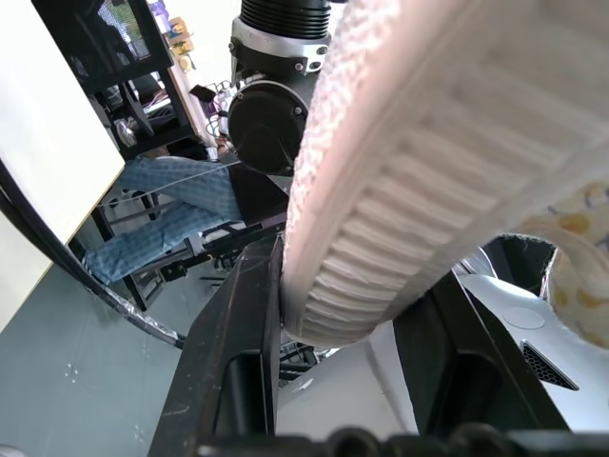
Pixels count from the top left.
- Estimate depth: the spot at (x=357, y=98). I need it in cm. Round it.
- 6 cm
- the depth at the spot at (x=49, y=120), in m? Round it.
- 0.46 m
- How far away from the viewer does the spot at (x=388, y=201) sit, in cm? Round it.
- 7 cm
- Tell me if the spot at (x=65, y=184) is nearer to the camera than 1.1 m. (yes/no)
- Yes
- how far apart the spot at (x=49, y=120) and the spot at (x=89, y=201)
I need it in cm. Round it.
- 11 cm
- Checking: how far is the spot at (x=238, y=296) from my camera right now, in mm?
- 68 mm
